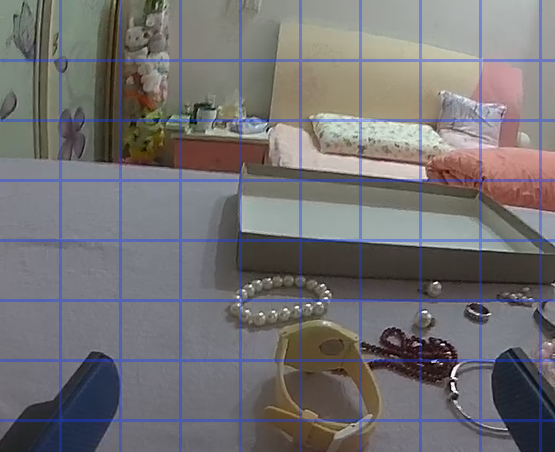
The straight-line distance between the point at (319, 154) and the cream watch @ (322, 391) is 1.8 metres.
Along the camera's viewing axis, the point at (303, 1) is 2.2 metres out.
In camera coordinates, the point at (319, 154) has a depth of 2.0 metres.
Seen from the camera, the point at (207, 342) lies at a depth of 0.3 metres.
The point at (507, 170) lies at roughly 1.3 metres from the camera.
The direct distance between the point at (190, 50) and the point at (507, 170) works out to 1.7 metres.
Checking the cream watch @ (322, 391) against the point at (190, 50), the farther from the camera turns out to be the point at (190, 50).
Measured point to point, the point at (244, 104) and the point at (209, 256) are 2.1 metres apart.
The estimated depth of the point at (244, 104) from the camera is 2.4 metres.
